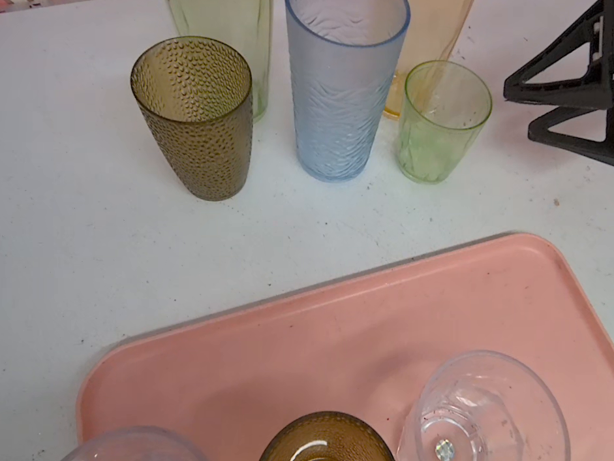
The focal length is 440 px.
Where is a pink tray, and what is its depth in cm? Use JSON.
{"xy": [347, 345], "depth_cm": 32.9}
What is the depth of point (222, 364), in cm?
30.8
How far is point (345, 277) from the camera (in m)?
0.358
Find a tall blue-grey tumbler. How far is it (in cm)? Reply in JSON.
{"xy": [347, 4], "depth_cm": 32.6}
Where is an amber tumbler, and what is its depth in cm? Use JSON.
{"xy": [190, 75], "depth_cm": 33.1}
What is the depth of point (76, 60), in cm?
41.1
